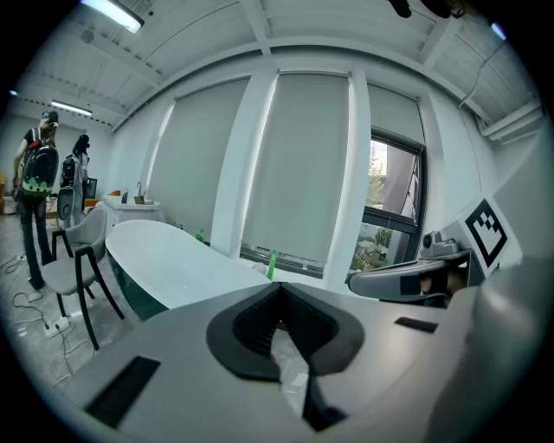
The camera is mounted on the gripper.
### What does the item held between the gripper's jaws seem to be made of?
Clear or whitish plastic, it seems

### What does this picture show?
A fisheye view over a gripper shows a bright room with a white table, a chair, tall windows mostly covered by blinds, and people wearing backpacks on the left.

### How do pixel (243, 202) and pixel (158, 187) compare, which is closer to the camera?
pixel (243, 202)

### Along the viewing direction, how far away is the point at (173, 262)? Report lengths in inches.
37.3 inches

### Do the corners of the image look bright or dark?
Dark, with heavy vignetting

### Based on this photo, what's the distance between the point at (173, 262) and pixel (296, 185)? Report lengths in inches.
49.3 inches

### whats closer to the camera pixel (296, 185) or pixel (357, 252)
pixel (296, 185)

